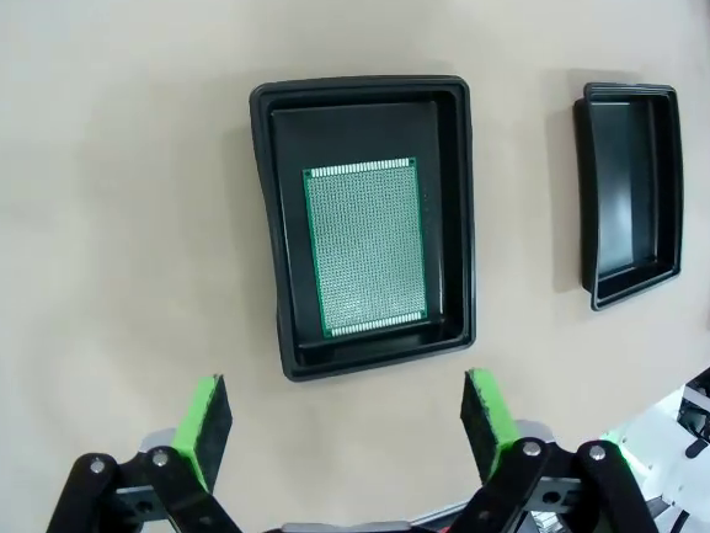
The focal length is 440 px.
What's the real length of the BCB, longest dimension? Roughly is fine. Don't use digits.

twelve centimetres

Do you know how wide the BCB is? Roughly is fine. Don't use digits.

eight centimetres

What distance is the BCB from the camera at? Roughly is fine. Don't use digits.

thirty-one centimetres

